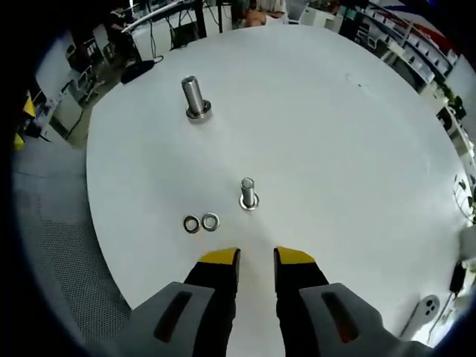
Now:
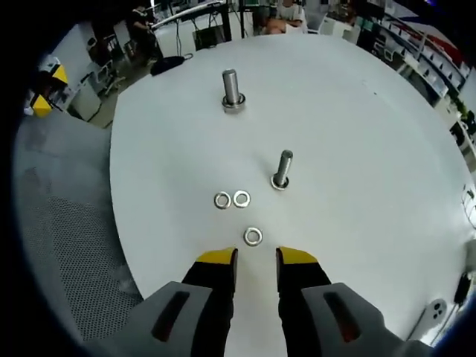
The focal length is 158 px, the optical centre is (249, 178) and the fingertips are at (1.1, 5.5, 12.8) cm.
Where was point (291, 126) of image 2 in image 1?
[264, 132]
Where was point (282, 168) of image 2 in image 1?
[246, 195]
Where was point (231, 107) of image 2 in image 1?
[196, 117]
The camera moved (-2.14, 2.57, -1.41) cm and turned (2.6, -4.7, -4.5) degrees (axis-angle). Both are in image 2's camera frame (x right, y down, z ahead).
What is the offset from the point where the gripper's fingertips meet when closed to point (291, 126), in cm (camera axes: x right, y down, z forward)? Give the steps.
Same point in image 1: (264, 132)
Lens distortion: too large to triangulate
Depth ~ 20.5 cm
Right of the camera ~ 5.9 cm
Down from the camera ~ -7.2 cm
From the fingertips = (right, down, depth) - fingertips = (5.9, -7.2, 20.5) - (1.1, 5.5, 12.8) = (4.8, -12.7, 7.7) cm
Is that point where the fingertips would close? no
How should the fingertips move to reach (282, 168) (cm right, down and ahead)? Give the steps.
Same point in image 1: (246, 195)
Lens distortion: small
With the camera's turn undone = (246, 195) rotated by (-2.6, 4.7, 4.5) degrees = (257, 203)
Shift in y = 203 - 168 = 35 px
Pixels from centre = 203 - 178 = 25 px
Depth = (focal length * move down - pixels from centre * move ahead) / shift = (158 * 2.57 - 25 * (-1.41)) / 35 = (406.06 - (-35.25)) / 35 = 441.31 / 35 = 12.6 cm
Right of the camera = (x - centre x) * depth / focal length = (282 - 249) * 12.6 / 158 = 2.6 cm
Down from the camera = (y - centre y) * depth / focal length = (168 - 178) * 12.6 / 158 = -0.8 cm
From the fingertips = (right, down, depth) - fingertips = (2.6, -0.8, 12.6) - (1.1, 5.5, 12.8) = (1.5, -6.3, -0.2) cm
Is that point where the fingertips would close? no
